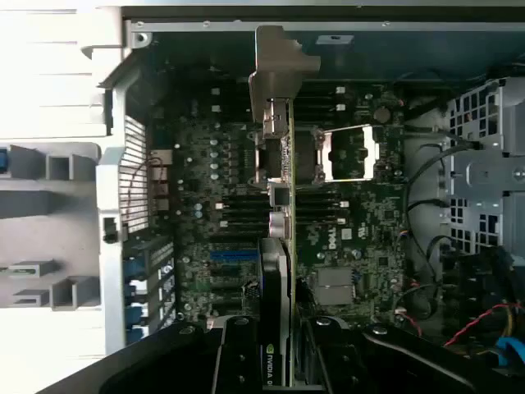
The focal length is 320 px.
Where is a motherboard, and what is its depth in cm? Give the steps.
Location: (349, 208)
Edge pixels: (168, 199), (401, 201)
Apparent size = √((401 - 168)² + (201 - 199)²) = 233 px
True size ≈ 28.4 cm
Depth = focal length × true size / apparent size = 320 × 28.4 / 233 = 39.0 cm
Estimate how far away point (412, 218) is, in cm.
40.6
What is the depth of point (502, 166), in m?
0.320
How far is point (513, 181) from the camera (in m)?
0.320
